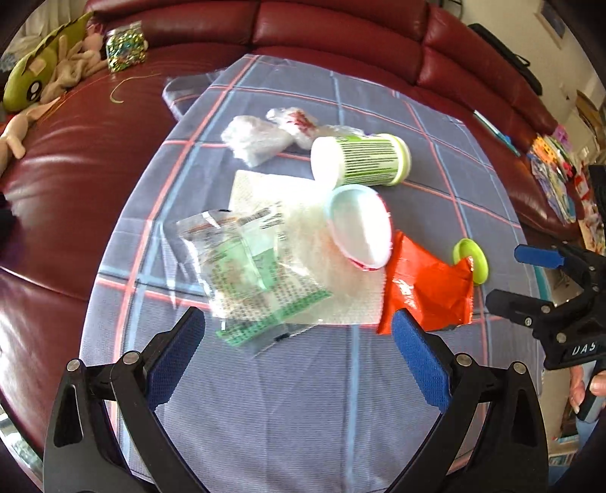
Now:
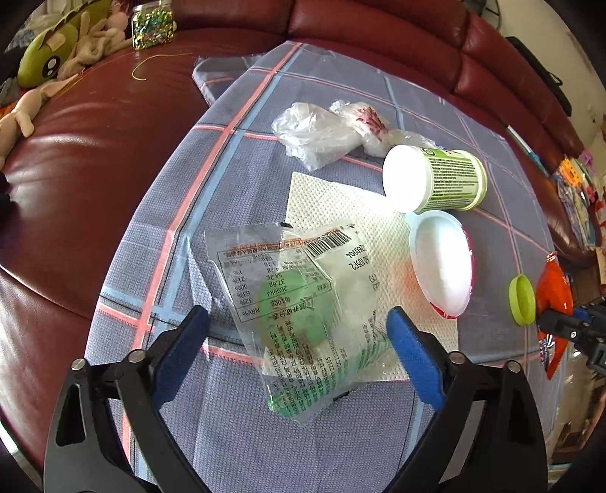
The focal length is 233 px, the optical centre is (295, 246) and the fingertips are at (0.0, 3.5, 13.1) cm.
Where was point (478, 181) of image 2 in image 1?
[398, 157]
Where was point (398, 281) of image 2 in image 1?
[323, 244]
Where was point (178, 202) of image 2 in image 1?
[154, 200]
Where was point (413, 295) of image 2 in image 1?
[336, 254]
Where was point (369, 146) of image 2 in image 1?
[300, 142]
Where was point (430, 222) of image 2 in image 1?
[345, 194]
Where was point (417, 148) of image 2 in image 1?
[333, 137]
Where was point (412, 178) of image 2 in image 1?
[328, 162]
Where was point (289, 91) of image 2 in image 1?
[240, 104]
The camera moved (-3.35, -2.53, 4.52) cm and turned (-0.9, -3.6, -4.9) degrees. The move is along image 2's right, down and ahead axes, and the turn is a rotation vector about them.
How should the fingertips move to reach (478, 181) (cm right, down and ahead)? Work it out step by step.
Same point in image 1: (398, 157)
Lens distortion: too large to triangulate
Depth ≈ 14.2 cm
Right of the camera ≈ 15.0 cm
Down from the camera ≈ -5.4 cm
Offset = (right, down, depth) - fingertips = (15.0, -5.4, 14.2) - (0.0, 3.5, 13.1) = (15.0, -8.9, 1.1) cm
Would the fingertips close on that exact spot? no
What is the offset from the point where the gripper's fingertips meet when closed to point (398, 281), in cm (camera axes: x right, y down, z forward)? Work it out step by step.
Same point in image 1: (323, 244)
Lens distortion: too large to triangulate
Depth ≈ 14.2 cm
Right of the camera ≈ 6.8 cm
Down from the camera ≈ 2.3 cm
Offset = (right, down, depth) - fingertips = (6.8, 2.3, 14.2) - (0.0, 3.5, 13.1) = (6.8, -1.2, 1.1) cm
Would the fingertips close on that exact spot? no
